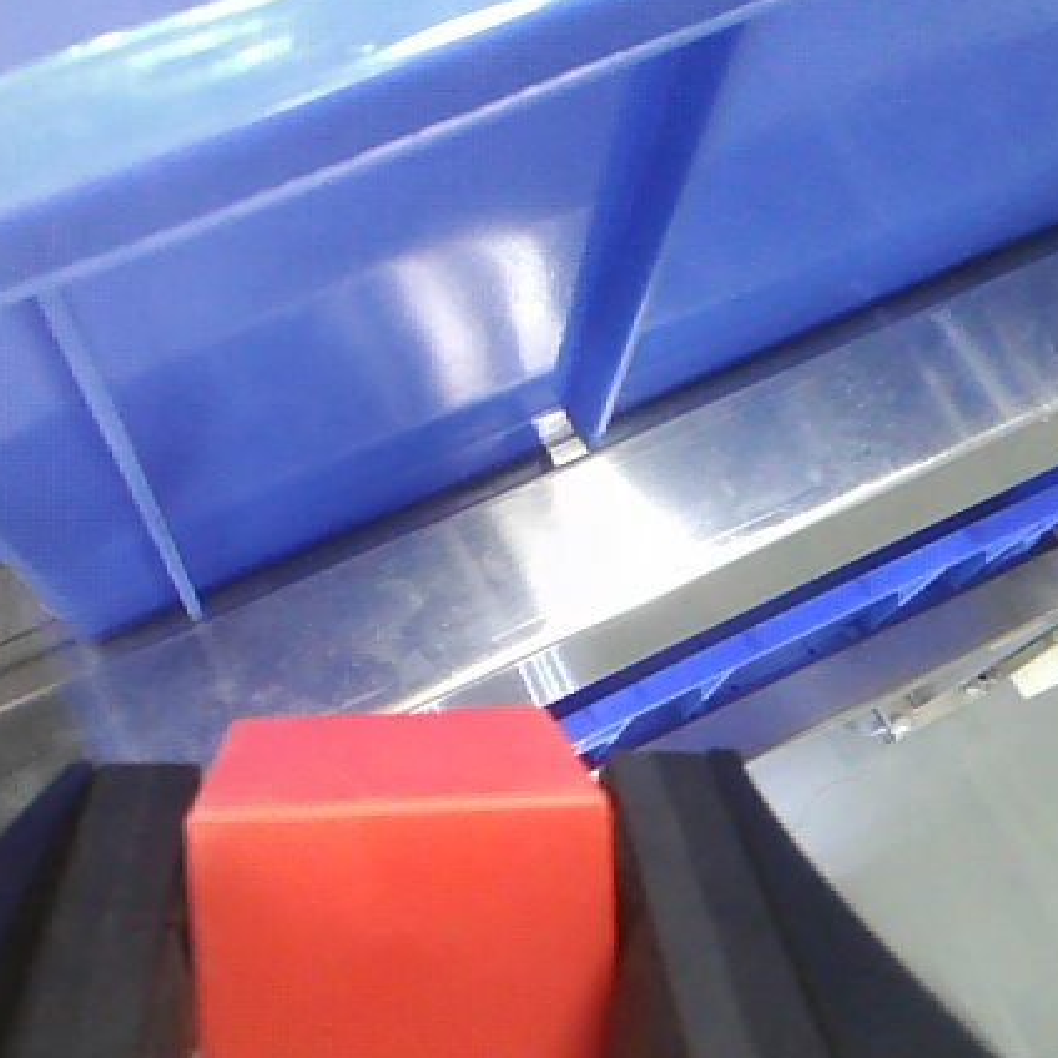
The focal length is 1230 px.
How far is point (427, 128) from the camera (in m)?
0.145
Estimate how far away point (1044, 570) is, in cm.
82.2
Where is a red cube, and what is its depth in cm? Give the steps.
Pixel: (388, 934)
Edge pixels: (193, 944), (617, 944)
Size in the image = 617 - 193 = 424 px
True size ≈ 3.4 cm
Distance from the camera = focal length · true size / size in the image = 1230 · 3.4 / 424 = 9.9 cm
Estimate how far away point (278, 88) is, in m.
0.137
